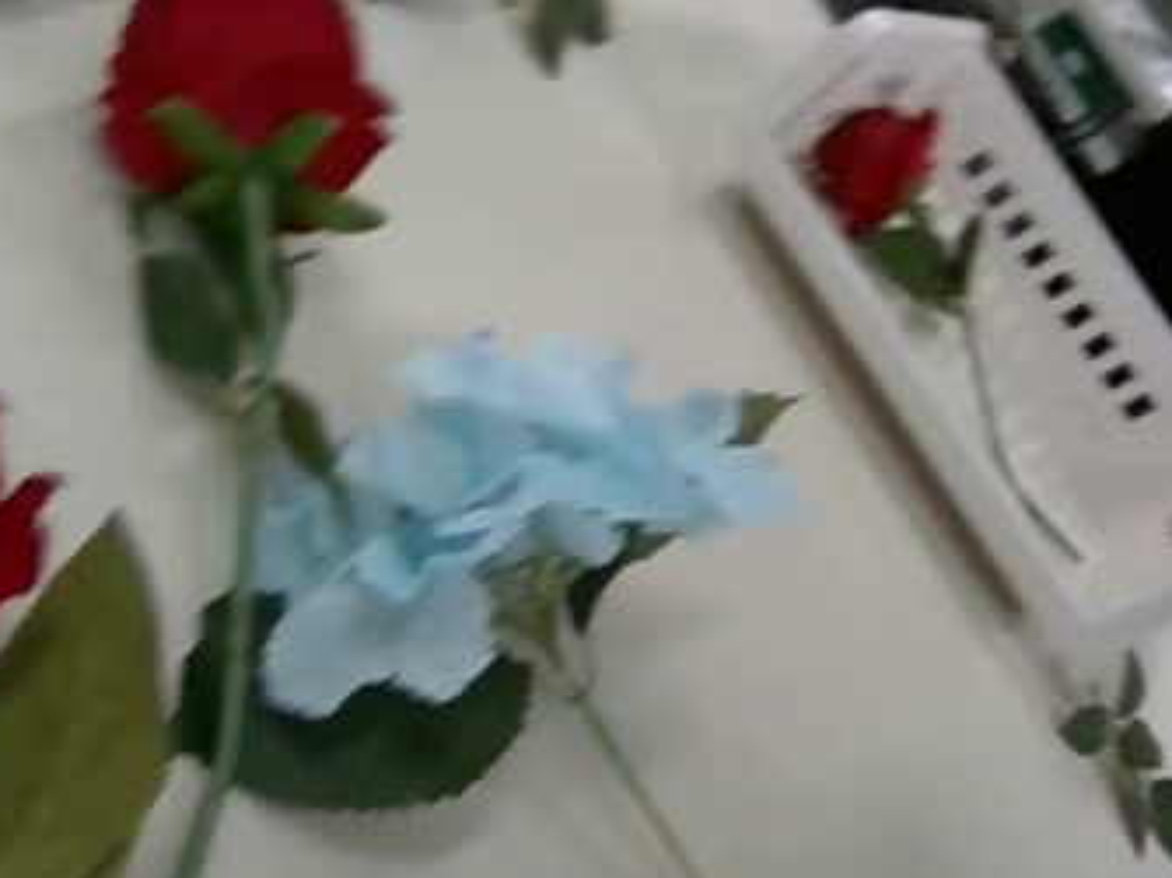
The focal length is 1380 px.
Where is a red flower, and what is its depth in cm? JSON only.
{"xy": [865, 166], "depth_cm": 82.8}
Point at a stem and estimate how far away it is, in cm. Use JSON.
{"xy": [603, 732], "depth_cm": 46.0}
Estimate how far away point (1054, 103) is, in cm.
515.3
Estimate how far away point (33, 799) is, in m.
0.263
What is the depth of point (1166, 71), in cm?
294.2
